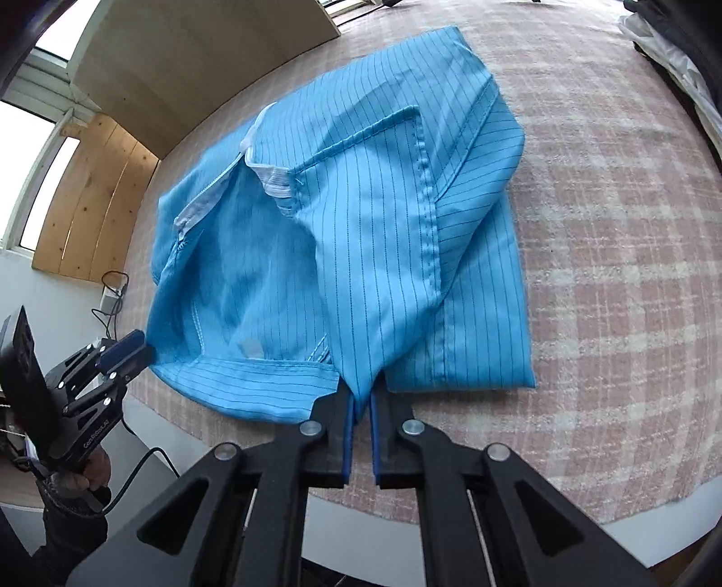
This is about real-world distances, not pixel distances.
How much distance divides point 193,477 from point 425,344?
10.4cm

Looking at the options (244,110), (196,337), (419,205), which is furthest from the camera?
(244,110)

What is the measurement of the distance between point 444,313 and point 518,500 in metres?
0.087

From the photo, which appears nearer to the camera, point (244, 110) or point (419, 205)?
point (419, 205)

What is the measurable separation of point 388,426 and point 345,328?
4.2 centimetres

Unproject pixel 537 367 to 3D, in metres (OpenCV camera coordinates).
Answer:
(0.098, 0.037, 0.129)

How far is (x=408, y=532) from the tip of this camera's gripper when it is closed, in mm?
122

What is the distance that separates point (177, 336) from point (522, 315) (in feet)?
0.877

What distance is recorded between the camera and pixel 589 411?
108 mm

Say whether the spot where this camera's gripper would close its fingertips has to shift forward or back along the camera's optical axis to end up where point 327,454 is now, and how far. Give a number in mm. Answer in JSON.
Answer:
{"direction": "back", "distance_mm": 58}

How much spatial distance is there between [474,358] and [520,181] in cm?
12.3

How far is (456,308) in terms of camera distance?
120mm

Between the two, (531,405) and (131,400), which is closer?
(531,405)

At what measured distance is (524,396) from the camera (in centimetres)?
13.0

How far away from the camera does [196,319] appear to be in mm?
220

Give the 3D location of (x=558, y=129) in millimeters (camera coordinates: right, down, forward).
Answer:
(148, -129, 139)

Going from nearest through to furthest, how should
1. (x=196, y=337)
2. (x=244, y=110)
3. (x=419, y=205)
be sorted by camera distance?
1. (x=419, y=205)
2. (x=196, y=337)
3. (x=244, y=110)

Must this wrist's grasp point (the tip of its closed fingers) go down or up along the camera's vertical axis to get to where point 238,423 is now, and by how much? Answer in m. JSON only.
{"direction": "down", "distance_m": 0.078}

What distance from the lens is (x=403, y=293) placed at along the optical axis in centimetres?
10.6

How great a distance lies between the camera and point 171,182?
0.468 meters

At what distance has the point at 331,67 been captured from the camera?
0.279m

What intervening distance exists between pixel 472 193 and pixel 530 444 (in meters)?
0.138

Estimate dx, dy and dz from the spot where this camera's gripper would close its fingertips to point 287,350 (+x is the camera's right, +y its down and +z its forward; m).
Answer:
(-0.049, -0.005, 0.044)

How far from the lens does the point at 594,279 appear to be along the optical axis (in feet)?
0.392

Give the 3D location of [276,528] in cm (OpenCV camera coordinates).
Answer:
(-1.8, 4.7, 4.2)

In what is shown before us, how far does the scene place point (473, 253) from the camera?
12.0 cm

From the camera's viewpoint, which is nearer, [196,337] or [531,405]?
[531,405]
